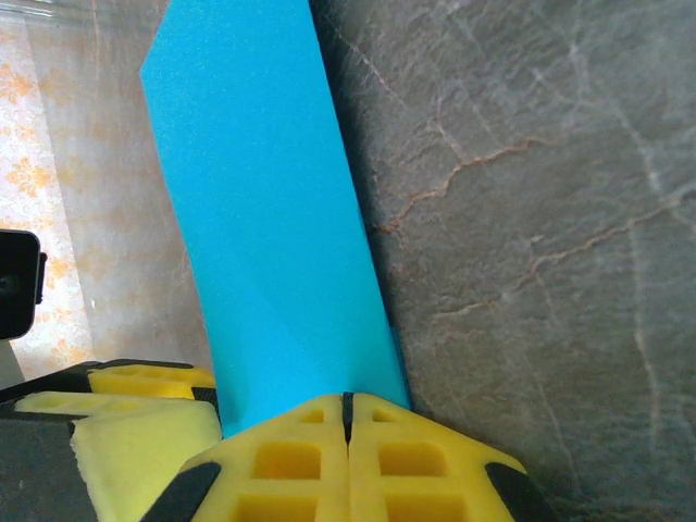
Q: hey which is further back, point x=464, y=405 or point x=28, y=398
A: point x=28, y=398
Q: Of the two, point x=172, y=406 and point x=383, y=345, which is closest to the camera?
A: point x=383, y=345
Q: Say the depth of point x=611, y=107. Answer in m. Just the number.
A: 0.048
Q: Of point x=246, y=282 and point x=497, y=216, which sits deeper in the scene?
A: point x=246, y=282
